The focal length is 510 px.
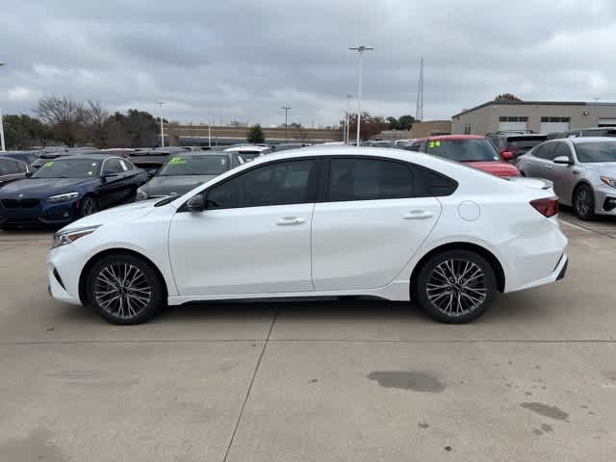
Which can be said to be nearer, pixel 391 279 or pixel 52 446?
pixel 52 446

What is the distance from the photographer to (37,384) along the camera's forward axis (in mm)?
3723

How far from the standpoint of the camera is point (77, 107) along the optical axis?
55188 mm

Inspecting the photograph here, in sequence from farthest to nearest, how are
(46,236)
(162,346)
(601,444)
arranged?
(46,236)
(162,346)
(601,444)

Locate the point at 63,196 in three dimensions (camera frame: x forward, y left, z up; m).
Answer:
(9.78, 4.73, 0.66)

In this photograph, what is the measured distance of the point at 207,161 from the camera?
10.5 metres

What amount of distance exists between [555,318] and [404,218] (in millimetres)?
1797

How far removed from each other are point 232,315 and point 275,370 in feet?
4.34

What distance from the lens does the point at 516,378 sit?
11.9ft

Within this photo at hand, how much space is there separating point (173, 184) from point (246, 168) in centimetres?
505

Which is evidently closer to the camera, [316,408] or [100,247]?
[316,408]

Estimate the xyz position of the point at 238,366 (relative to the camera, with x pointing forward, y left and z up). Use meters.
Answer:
(3.92, 0.54, -1.05)

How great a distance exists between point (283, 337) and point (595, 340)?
264cm

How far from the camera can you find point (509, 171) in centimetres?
909

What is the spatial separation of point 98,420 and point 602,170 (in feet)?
31.3

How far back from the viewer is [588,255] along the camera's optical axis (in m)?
7.11

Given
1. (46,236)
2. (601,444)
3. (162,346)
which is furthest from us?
(46,236)

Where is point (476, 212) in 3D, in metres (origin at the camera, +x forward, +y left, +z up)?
(4.48, -1.50, 0.17)

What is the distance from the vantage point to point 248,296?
4.66 m

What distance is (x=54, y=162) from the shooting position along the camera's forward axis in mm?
11430

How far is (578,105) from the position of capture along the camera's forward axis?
1901 inches

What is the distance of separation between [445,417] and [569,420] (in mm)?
744

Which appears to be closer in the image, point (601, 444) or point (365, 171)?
point (601, 444)
